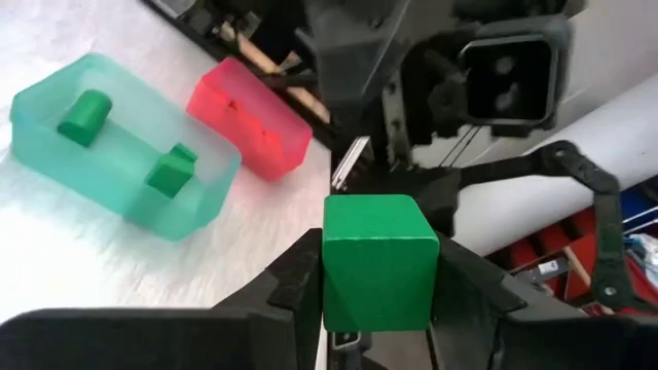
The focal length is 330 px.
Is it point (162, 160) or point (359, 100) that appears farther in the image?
point (162, 160)

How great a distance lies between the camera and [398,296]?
0.285 ft

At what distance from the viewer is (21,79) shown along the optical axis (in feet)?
1.120

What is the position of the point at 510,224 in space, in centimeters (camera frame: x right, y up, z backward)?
(163.0, -32.4, -302.2)

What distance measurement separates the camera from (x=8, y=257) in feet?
0.840

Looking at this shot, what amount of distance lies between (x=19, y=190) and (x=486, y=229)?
334.6 centimetres

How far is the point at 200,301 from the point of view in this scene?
34.5cm

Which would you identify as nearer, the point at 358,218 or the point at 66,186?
the point at 358,218

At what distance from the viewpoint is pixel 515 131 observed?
0.581 feet

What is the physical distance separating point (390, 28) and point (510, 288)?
0.085m

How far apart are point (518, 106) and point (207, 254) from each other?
0.341 meters

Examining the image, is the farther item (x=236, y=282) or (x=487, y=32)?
(x=236, y=282)

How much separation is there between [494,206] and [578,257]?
113.3cm

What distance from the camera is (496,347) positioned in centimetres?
5.9

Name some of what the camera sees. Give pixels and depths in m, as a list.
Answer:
- green cube (379,261): 0.083 m

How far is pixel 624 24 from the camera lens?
2.366 m

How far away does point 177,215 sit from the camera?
1.074 ft

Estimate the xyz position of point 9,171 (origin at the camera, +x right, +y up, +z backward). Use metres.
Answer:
(-0.282, 0.016, -0.288)
